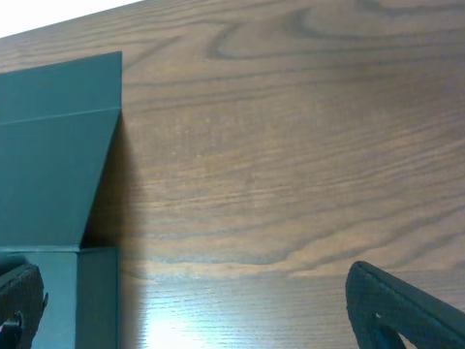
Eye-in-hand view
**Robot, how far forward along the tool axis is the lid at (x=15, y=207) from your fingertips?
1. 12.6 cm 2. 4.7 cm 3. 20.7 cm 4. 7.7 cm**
3. 20.7 cm

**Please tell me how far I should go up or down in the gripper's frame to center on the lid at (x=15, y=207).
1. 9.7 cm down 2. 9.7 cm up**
1. 9.7 cm down

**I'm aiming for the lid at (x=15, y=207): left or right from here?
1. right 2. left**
2. left

